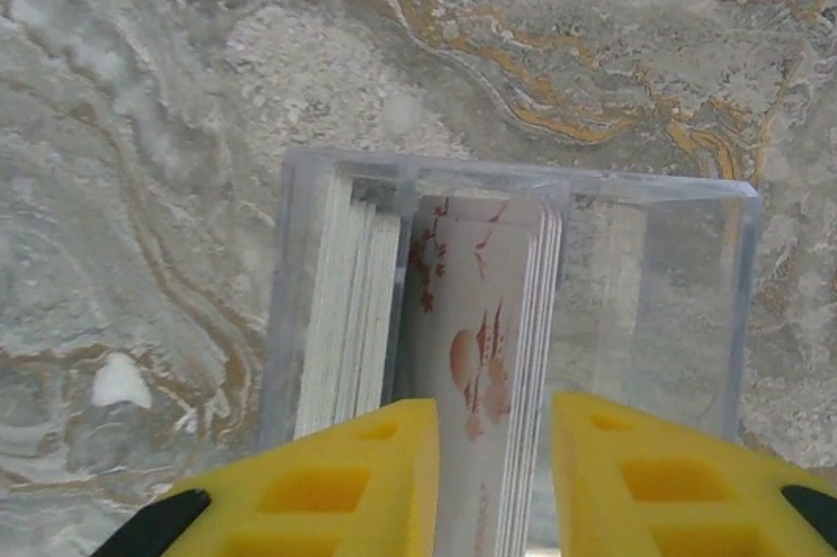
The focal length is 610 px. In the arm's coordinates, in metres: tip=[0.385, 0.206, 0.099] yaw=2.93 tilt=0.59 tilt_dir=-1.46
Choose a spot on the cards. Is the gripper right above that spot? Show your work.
Cards: at (473, 335)
Spot straight below the gripper: (521, 391)
Error right in the picture: about -0.011 m
Error up in the picture: about 0.010 m
Picture right, in the arm's axes = (cos(yaw), sin(yaw)) = (cos(2.93), sin(2.93)) = (-0.978, 0.210)
Picture up, in the arm's axes = (-sin(yaw), cos(yaw)) = (-0.210, -0.978)
Move = error right * picture right + error up * picture up = -0.011 * (-0.978, 0.210) + 0.010 * (-0.210, -0.978) = (0.009, -0.012) m
Goal = tip + move = (0.385, 0.206) + (0.009, -0.012) = (0.394, 0.194) m
Distance to move = sqrt(0.009^2 + (-0.012)^2) = 0.015 m
Lined up (within 0.02 m)? 0.015 < 0.02, so yes
